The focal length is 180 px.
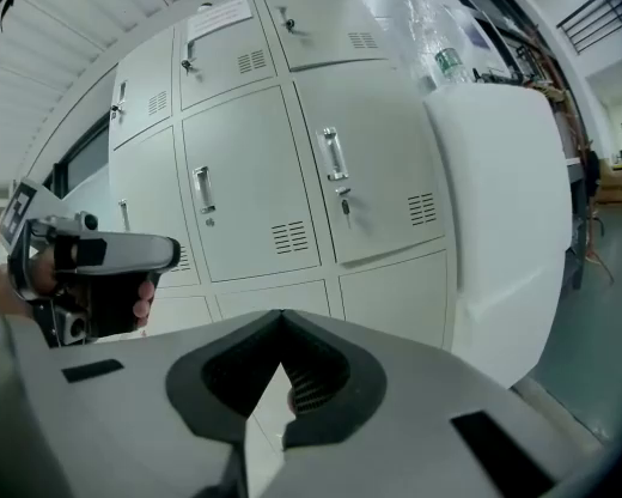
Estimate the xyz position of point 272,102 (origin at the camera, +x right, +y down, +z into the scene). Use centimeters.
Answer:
(-7.7, -31.7, 31.0)

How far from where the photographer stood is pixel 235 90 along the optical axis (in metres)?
0.300

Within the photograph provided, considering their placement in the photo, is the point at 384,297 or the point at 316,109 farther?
the point at 384,297

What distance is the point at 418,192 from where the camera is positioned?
351 mm

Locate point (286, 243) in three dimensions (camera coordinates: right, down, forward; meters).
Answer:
(-0.051, -0.011, 0.374)

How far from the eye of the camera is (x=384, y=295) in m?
0.398

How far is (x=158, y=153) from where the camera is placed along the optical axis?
1.065 ft

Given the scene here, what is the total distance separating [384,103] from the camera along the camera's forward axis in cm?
31.1

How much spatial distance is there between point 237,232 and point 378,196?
30.7 cm

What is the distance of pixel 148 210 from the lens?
35.3cm

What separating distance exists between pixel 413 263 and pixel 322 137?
334 mm

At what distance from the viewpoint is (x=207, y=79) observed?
288mm

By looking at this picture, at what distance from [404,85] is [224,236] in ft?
1.805

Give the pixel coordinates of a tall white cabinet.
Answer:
[504, 224]

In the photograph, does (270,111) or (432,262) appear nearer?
(270,111)

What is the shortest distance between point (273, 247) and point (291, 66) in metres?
0.420

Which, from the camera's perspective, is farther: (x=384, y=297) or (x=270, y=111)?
(x=384, y=297)

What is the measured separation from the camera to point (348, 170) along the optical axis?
0.338 metres
